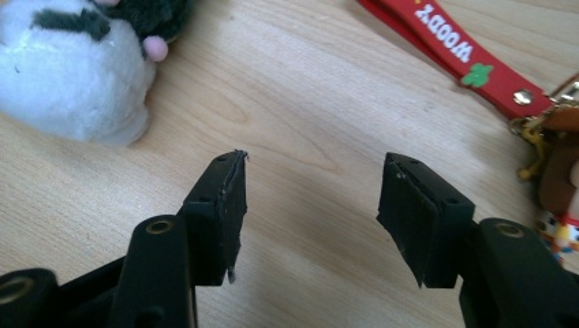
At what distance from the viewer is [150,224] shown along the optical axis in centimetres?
6.8

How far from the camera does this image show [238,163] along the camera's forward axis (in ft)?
0.308

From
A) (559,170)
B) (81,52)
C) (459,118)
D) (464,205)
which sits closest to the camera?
(464,205)

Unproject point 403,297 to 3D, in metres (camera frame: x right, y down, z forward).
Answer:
(0.051, 0.059, 0.130)

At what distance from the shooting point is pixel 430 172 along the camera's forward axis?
8.5cm

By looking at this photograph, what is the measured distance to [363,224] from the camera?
13.4 cm

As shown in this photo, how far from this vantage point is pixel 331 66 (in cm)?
14.3

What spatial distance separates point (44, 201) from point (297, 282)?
0.123m

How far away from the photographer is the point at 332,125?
14.0 centimetres

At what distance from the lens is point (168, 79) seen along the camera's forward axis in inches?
5.67

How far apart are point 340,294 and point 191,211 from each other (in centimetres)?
9.0

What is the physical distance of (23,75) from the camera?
92 mm

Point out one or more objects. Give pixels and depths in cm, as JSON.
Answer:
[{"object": "plush toy", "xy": [67, 75], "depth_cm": 9.5}]

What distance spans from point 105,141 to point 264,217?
74mm

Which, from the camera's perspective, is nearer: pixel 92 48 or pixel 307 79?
pixel 92 48

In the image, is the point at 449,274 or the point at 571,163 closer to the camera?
the point at 449,274

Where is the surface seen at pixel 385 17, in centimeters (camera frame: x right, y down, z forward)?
(4.7, -7.2, 14.4)
